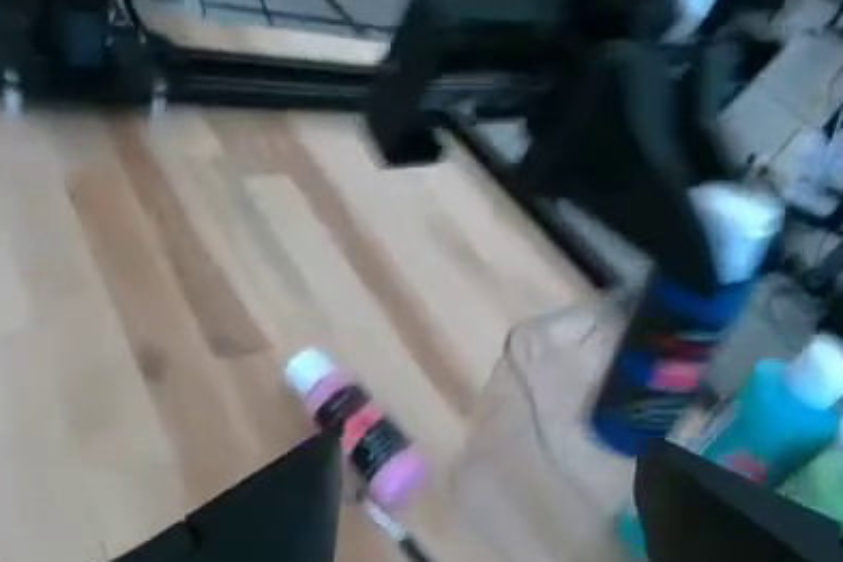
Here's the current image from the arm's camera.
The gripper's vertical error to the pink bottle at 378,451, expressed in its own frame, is 127 mm down.
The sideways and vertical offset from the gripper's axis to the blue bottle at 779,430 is 160 mm right and 100 mm down.
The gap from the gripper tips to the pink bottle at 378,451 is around 267 mm.
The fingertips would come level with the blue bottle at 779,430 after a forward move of 203 mm.
